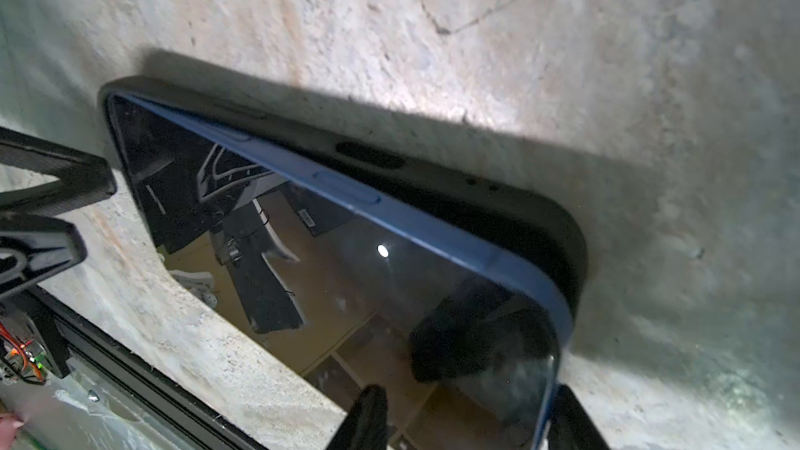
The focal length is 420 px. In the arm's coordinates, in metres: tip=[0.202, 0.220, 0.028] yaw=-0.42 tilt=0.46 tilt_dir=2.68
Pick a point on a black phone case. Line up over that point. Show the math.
Black phone case: pixel (510, 216)
Going straight down, the gripper lands at: (466, 390)
Offset right in the picture ≈ 0.005 m
Offset up in the picture ≈ 0.042 m
Picture right, in the arm's axes = (cos(yaw), sin(yaw)) = (cos(-0.42), sin(-0.42)) = (0.913, -0.408)
Picture up, in the arm's axes = (-sin(yaw), cos(yaw)) = (0.408, 0.913)
Move = offset right * picture right + offset up * picture up = 0.005 * (0.913, -0.408) + 0.042 * (0.408, 0.913) = (0.022, 0.036) m
New position = tip + move = (0.202, 0.220) + (0.022, 0.036) = (0.224, 0.256) m
Length of the move = sqrt(0.022^2 + 0.036^2) = 0.042 m
Lined up before moving (within 0.02 m)? 0.042 >= 0.02, so no
